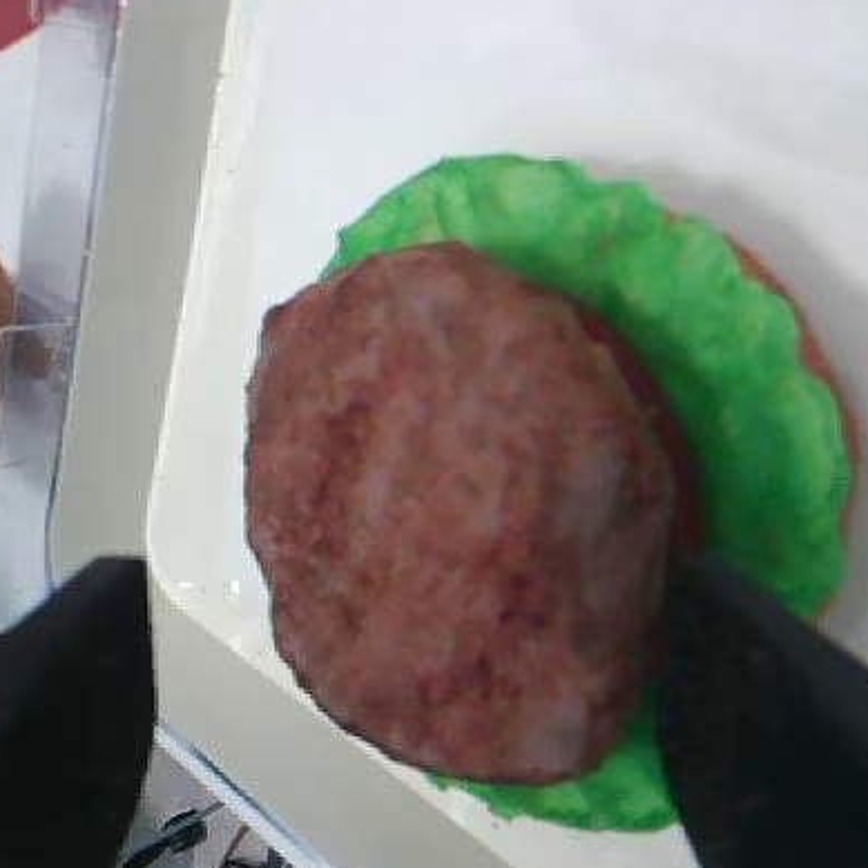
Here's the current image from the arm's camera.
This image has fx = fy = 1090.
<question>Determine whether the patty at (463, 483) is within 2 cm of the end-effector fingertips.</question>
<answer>No.</answer>
